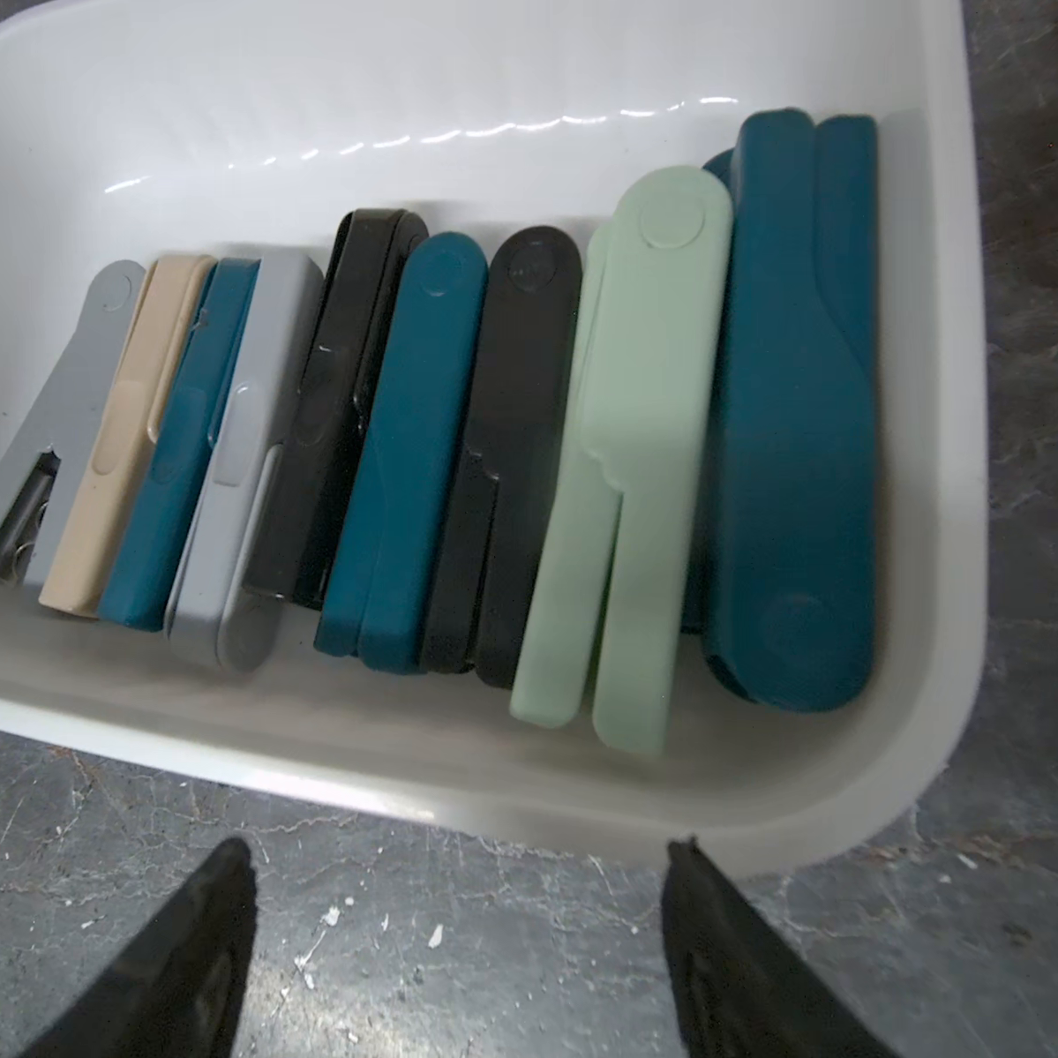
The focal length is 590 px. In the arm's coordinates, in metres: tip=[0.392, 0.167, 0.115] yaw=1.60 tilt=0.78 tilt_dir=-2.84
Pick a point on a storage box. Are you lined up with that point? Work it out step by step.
Storage box: at (292, 111)
Where the gripper would land if lowered straight down: (507, 834)
Gap right in the picture ~ -0.091 m
Gap up in the picture ~ 0.240 m
Picture right, in the arm's axes = (cos(yaw), sin(yaw)) = (cos(1.60), sin(1.60)) = (-0.029, 1.000)
Picture up, in the arm's axes = (-sin(yaw), cos(yaw)) = (-1.000, -0.029)
Move = gap right * picture right + gap up * picture up = -0.091 * (-0.029, 1.000) + 0.240 * (-1.000, -0.029) = (-0.237, -0.098) m
New position = tip + move = (0.392, 0.167) + (-0.237, -0.098) = (0.155, 0.069) m
Length of the move = sqrt((-0.237)**2 + (-0.098)**2) = 0.256 m
Lined up (within 0.02 m)? 0.256 >= 0.02, so no
